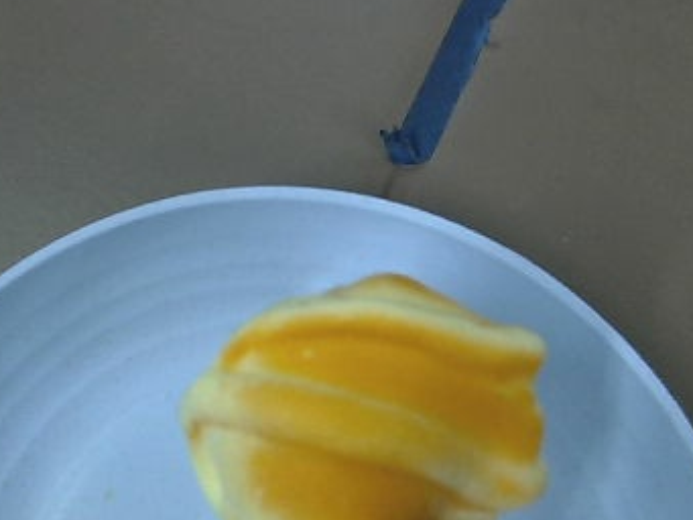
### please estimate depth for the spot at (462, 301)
8.4 in

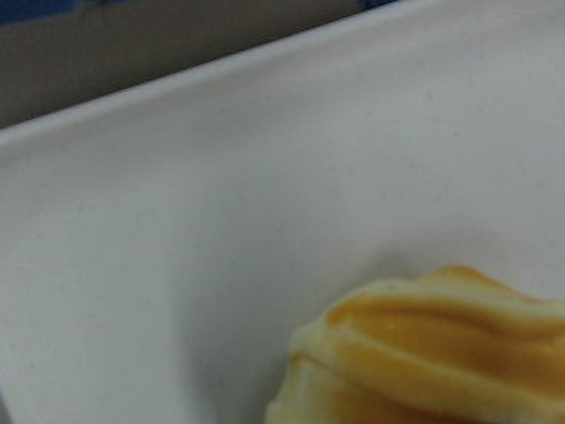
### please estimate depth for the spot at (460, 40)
6.0 in

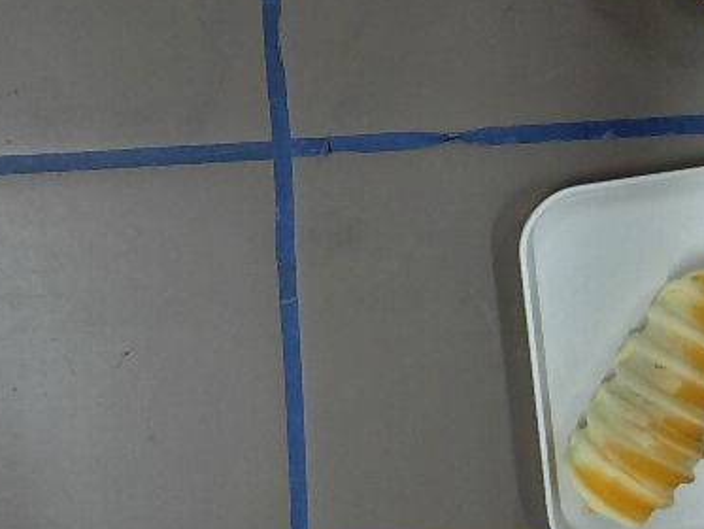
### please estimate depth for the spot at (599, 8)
18.3 in

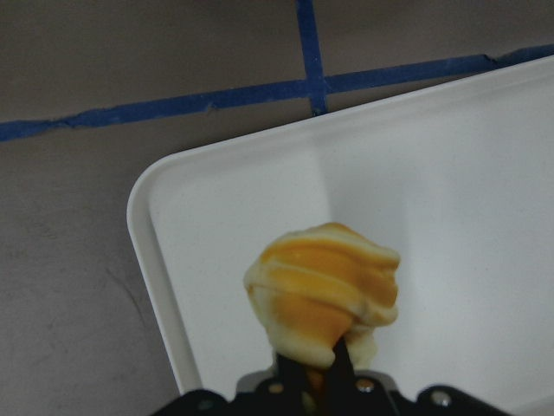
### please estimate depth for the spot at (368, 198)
9.3 in

